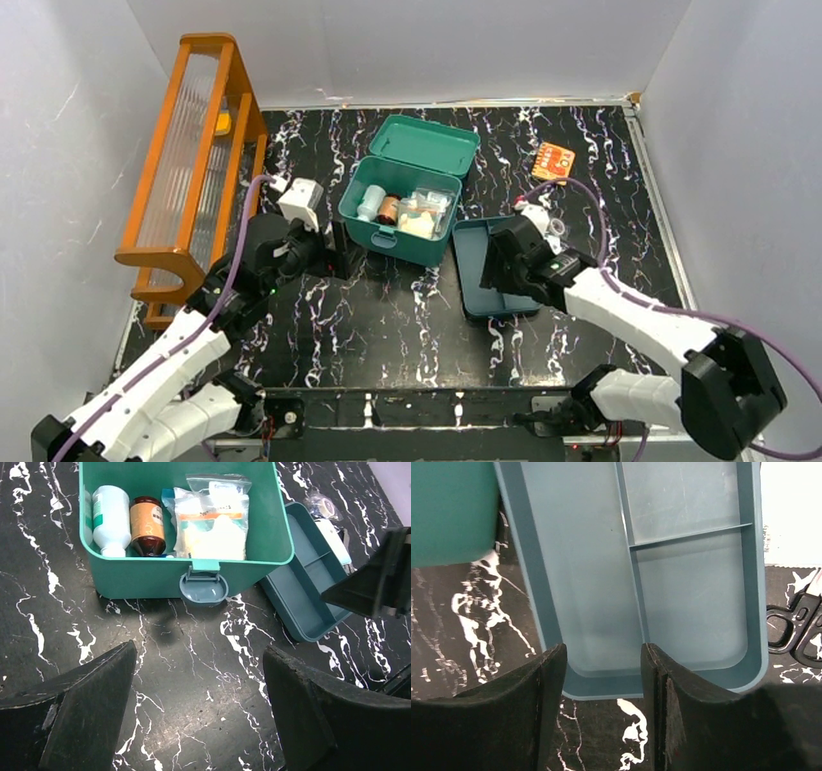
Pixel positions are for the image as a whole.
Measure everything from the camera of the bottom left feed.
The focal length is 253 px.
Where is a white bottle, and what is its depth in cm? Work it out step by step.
Pixel: (109, 516)
Edge pixels: (93, 522), (129, 521)
Size in the image = √((129 - 93)² + (522 - 521)²) = 36 px
Real size ≈ 4.3 cm
Distance from the camera = focal length · real size / size in the image = 253 · 4.3 / 36 = 30.2 cm
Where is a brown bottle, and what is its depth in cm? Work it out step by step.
Pixel: (147, 526)
Edge pixels: (131, 527), (163, 525)
Size in the image = √((163 - 131)² + (527 - 525)²) = 32 px
Real size ≈ 4.1 cm
Distance from the camera = focal length · real size / size in the image = 253 · 4.1 / 32 = 32.4 cm
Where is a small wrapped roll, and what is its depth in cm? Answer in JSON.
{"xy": [324, 505], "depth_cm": 47.2}
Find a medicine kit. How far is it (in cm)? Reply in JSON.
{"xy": [147, 581], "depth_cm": 26.7}
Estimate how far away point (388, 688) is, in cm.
44.0
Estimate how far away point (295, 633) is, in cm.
37.9
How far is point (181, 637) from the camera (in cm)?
34.0
